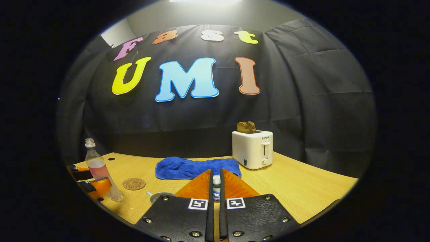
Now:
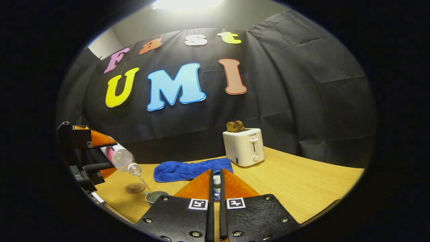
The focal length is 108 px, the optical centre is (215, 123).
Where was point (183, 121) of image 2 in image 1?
[192, 117]
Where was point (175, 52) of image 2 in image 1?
[190, 46]
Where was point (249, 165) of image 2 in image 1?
[257, 168]
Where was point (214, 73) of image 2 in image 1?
[229, 70]
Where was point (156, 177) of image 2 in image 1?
[158, 173]
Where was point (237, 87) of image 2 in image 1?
[250, 87]
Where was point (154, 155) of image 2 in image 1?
[157, 149]
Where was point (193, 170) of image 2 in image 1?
[199, 169]
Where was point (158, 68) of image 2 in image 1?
[171, 59]
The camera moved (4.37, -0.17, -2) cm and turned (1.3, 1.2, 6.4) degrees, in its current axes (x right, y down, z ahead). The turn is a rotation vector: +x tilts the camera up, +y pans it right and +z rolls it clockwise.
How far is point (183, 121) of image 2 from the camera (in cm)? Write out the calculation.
Match in image 1: (192, 117)
Lens distortion: small
With the camera's turn undone = (192, 117) rotated by (-1.3, -1.2, -6.4) degrees = (189, 122)
Parallax in x = 189 − 183 = 6 px, too small to triangulate
Estimated depth ≈ 63.3 cm
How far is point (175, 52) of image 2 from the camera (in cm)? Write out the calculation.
Match in image 1: (190, 46)
Lens distortion: too large to triangulate
Estimated depth ≈ 67.5 cm
